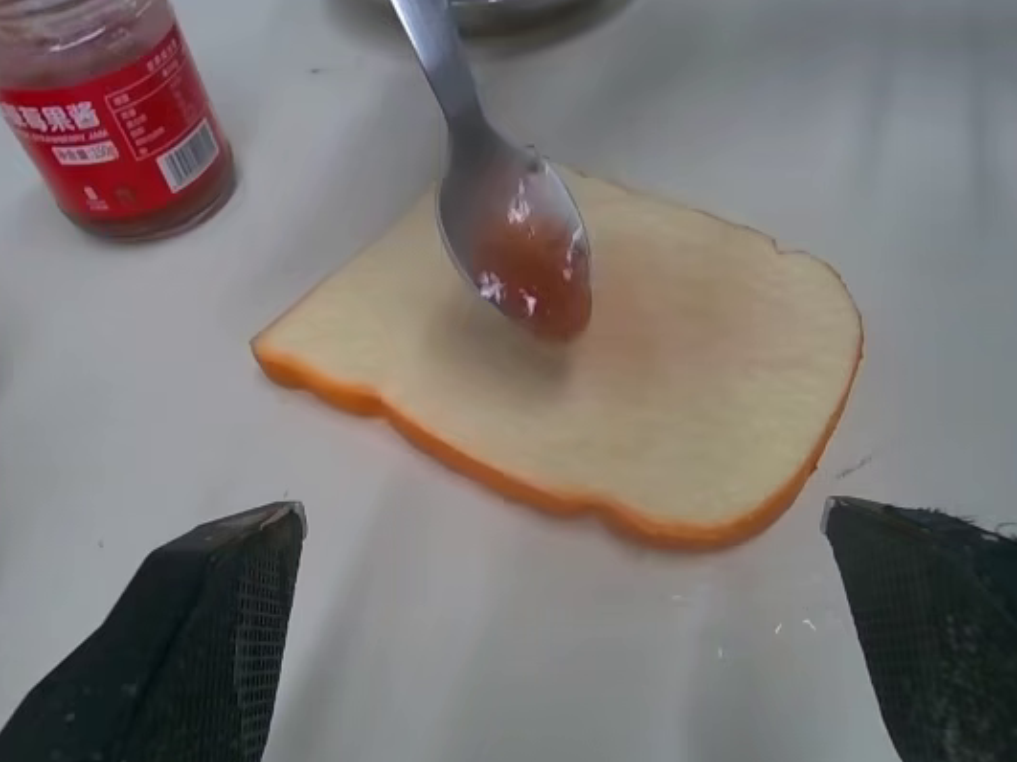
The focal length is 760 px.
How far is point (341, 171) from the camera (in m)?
0.261
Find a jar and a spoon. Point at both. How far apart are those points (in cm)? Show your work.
Jar: at (92, 79), depth ≈ 20.1 cm
Spoon: at (510, 219), depth ≈ 14.9 cm
Difference across the image ≈ 12.5 cm
Depth difference = 20.1 - 14.9 = 5.2 cm
Total distance = sqrt(difference across the image^2 + depth difference^2) = sqrt(12.5^2 + 5.2^2) = 13.5 cm
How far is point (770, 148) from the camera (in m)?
0.248
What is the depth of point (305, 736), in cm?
15.2
